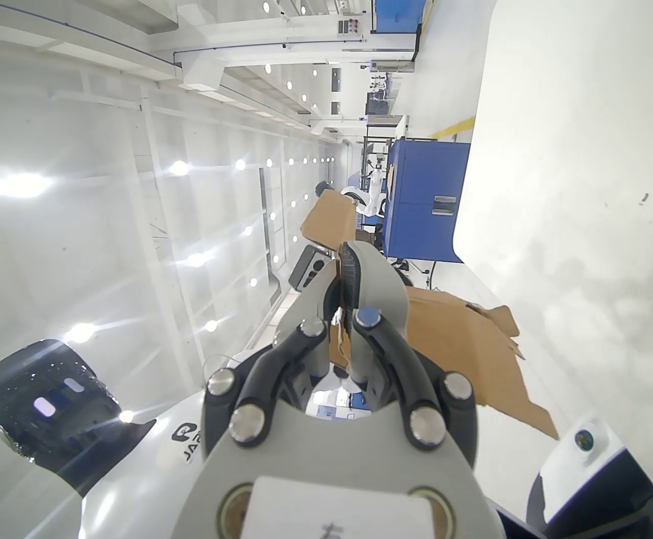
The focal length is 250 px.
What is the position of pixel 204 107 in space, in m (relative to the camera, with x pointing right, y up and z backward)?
(-2.546, 2.917, -4.434)

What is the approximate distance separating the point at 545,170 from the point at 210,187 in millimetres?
5225

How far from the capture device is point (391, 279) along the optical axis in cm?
10.2

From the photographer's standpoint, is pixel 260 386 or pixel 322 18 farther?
pixel 322 18

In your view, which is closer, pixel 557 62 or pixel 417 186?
pixel 557 62

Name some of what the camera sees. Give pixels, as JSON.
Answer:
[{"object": "carton", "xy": [454, 351]}]

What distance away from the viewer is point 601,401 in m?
0.232

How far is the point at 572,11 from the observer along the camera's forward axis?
293mm

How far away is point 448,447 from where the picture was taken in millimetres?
54

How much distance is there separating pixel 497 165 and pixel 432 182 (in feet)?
2.759

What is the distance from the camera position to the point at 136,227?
3.347 m

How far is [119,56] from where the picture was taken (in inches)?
106.88

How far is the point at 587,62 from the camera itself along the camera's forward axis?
27.7 cm

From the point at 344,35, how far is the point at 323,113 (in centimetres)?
322.4

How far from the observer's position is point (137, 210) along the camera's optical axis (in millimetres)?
3360

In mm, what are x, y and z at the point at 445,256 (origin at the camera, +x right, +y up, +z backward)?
(613, 25, -1396)

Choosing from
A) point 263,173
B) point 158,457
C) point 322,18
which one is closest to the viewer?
point 158,457

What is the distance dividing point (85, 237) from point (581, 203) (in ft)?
13.935
